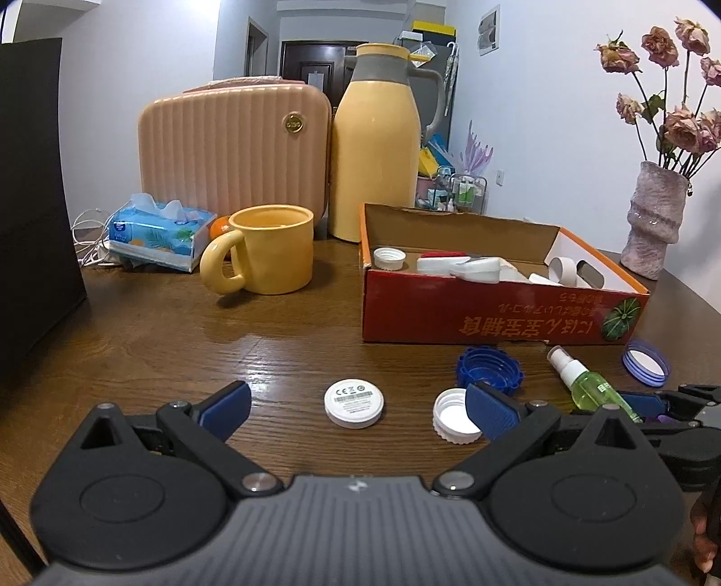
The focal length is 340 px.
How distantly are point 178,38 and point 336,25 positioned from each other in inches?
100.79

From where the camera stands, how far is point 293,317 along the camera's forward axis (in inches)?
12.80

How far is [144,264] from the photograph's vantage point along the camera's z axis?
1.333 feet

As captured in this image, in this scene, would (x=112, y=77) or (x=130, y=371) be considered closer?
(x=130, y=371)

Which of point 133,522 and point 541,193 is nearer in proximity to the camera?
point 133,522

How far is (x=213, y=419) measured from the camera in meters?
0.102

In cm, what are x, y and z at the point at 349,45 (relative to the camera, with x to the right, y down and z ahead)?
(-12.6, -344.7, 359.3)

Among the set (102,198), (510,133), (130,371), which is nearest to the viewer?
(130,371)

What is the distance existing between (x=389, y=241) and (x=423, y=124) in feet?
8.893

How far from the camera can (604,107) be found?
0.814 meters

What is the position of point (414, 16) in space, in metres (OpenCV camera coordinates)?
(0.608, -3.112, 2.671)

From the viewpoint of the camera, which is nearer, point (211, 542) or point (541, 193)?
point (211, 542)

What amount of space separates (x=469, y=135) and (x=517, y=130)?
79.3 cm

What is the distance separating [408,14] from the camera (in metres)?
3.002

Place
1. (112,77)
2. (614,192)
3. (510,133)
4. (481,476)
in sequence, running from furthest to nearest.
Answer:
(112,77)
(510,133)
(614,192)
(481,476)

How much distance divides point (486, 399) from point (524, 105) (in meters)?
1.842

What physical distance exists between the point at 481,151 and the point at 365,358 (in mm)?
2210

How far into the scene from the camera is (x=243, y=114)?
1.317 ft

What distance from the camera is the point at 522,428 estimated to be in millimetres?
79

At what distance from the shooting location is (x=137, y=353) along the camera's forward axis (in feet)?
0.834

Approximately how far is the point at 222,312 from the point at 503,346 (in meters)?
0.279

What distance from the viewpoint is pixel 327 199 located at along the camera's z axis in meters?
0.507

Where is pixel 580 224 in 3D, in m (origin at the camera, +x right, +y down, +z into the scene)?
(0.844, -0.294, 1.064)
